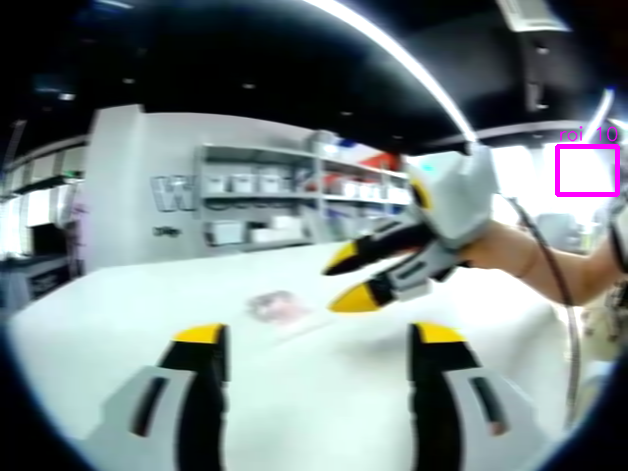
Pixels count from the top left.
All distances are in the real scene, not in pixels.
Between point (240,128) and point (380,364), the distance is 3456 mm.
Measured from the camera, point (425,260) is 176 mm away.
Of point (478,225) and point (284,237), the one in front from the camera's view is point (478,225).
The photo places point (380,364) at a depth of 171 mm.
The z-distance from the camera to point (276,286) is 476 mm.
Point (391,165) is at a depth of 4597 mm.
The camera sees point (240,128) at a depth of 2809 mm.
